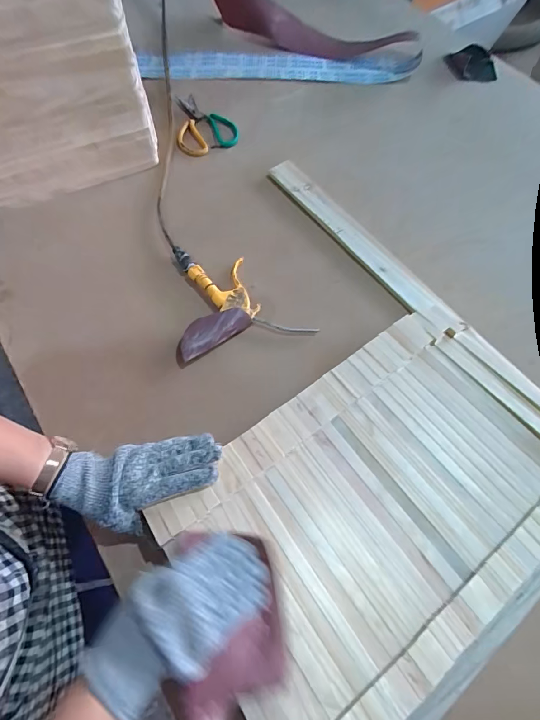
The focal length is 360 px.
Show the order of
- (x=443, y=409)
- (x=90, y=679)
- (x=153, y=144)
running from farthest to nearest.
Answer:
(x=153, y=144)
(x=443, y=409)
(x=90, y=679)

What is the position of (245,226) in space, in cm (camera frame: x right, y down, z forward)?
(-4.5, -24.7, 65.6)

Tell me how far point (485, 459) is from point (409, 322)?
0.20m

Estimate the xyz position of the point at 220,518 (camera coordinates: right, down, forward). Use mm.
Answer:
(-57, 181, 407)

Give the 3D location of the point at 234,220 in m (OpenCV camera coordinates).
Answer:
(-0.066, -0.260, 0.662)

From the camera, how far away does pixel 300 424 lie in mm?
450

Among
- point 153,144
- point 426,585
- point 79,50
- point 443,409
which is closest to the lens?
point 426,585

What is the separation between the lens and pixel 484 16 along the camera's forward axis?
166.0 cm

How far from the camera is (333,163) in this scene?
763 mm

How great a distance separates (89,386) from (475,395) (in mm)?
534

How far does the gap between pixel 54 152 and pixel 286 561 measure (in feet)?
2.35

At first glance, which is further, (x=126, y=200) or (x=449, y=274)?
(x=126, y=200)

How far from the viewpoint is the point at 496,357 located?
1.725ft

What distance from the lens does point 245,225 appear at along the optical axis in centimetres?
65.7

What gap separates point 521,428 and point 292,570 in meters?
0.33

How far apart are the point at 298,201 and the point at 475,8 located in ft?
6.19

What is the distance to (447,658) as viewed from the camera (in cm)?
33.2

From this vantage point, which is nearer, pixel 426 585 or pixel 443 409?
pixel 426 585

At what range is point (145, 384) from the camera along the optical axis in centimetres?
51.3

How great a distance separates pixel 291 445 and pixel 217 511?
0.376ft

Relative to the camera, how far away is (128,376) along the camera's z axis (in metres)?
0.51

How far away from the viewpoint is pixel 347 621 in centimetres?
35.3

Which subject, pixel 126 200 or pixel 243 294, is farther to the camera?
pixel 126 200
